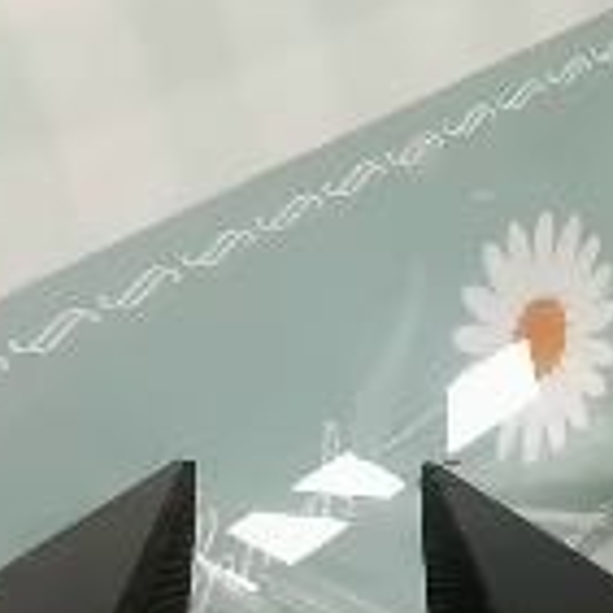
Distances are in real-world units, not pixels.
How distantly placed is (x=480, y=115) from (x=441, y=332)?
0.320 feet

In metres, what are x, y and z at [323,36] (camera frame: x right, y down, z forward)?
(0.007, -0.105, 0.409)

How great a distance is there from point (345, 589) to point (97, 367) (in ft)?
0.508

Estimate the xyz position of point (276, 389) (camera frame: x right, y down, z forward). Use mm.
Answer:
(-12, 33, 411)

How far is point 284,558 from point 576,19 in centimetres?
28.3

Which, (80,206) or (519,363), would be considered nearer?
(80,206)

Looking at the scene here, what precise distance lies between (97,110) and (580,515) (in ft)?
1.079

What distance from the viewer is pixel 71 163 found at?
35.3 cm

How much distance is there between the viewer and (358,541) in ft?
1.459

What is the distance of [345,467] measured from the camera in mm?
436

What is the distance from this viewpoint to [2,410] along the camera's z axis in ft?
1.135

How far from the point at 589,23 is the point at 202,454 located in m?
0.278

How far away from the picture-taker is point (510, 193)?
47.9cm

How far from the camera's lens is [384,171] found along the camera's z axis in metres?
0.434

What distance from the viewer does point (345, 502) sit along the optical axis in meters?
0.438

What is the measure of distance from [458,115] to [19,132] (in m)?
0.197

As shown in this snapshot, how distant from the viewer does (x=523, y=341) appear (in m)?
0.495

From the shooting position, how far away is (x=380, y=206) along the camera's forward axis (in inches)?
17.08

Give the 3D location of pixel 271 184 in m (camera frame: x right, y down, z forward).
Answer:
(-0.013, -0.047, 0.401)
